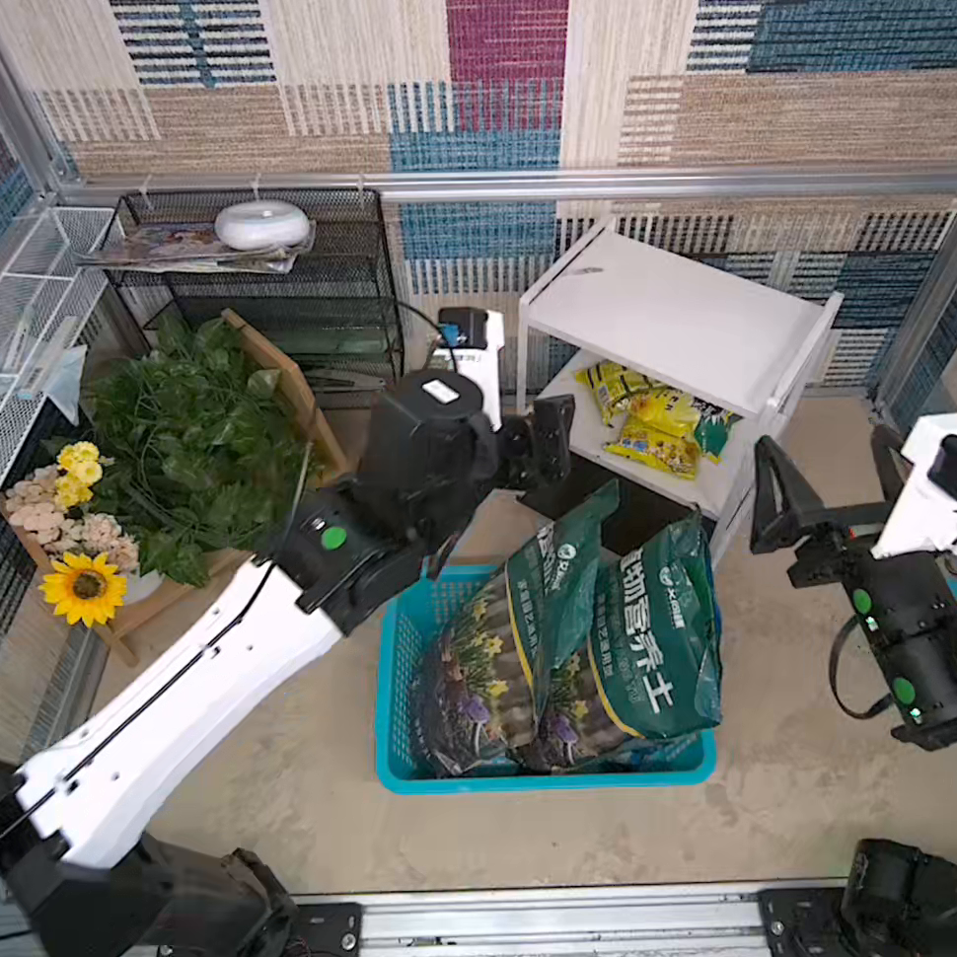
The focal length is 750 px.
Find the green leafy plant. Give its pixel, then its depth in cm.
(195, 439), 85.8 cm
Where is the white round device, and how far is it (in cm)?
(248, 223), 90.5 cm
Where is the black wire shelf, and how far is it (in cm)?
(311, 270), 86.0 cm
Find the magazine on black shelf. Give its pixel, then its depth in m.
(188, 249), 0.906 m
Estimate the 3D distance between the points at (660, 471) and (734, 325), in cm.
18.8
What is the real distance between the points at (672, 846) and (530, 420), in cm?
53.9
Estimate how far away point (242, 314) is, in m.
0.913
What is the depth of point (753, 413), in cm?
73.5
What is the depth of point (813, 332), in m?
0.777
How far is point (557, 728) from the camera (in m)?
0.769
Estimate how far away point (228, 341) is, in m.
0.893
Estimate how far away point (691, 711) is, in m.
0.630
